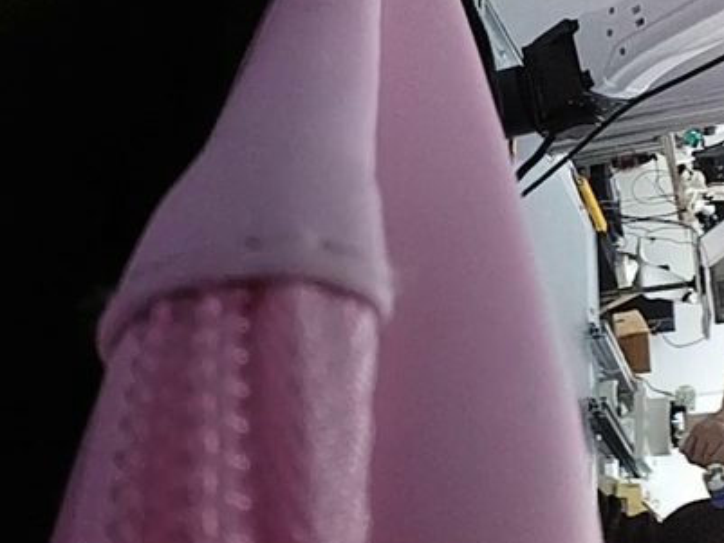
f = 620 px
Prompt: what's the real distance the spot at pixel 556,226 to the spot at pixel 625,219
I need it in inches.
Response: 102.8 in

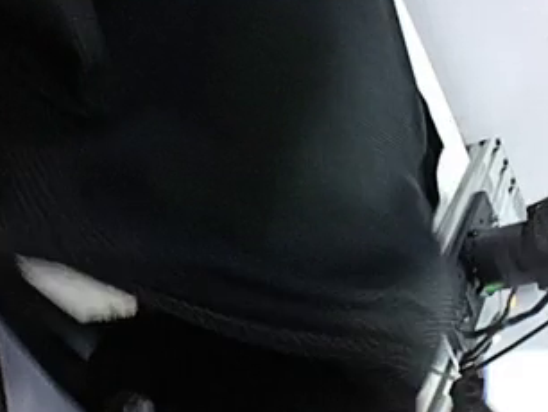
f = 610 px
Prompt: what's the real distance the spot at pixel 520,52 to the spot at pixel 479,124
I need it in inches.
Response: 4.1 in

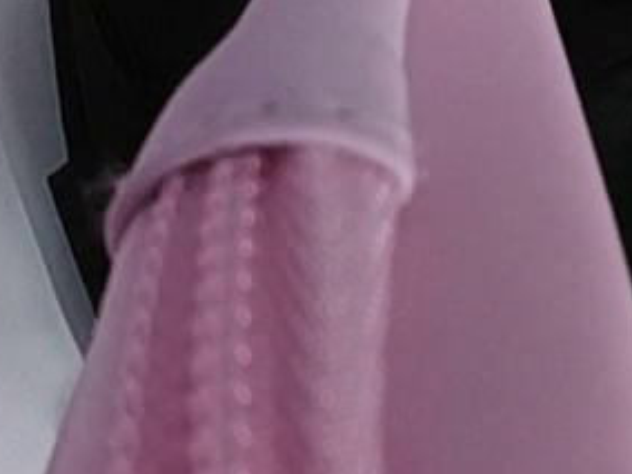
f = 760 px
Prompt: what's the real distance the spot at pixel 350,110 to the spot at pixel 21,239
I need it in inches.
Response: 10.4 in

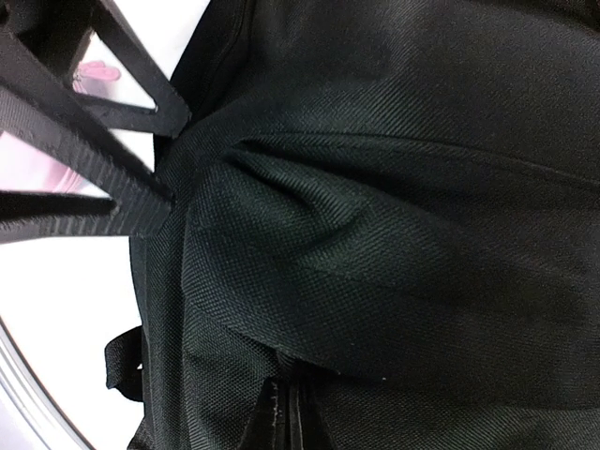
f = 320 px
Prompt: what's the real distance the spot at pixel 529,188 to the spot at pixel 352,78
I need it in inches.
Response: 2.8 in

